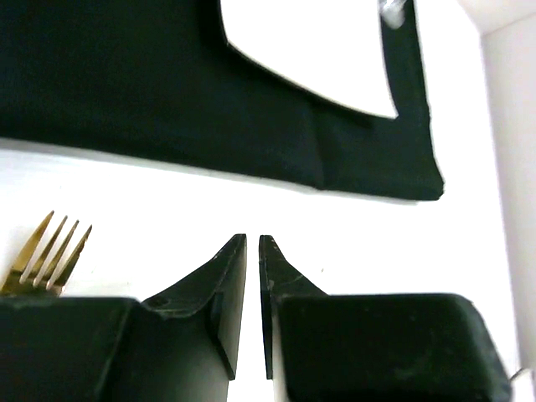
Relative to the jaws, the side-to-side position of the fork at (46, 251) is 10.2 centimeters to the left.
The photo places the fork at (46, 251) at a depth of 15.6 centimeters.
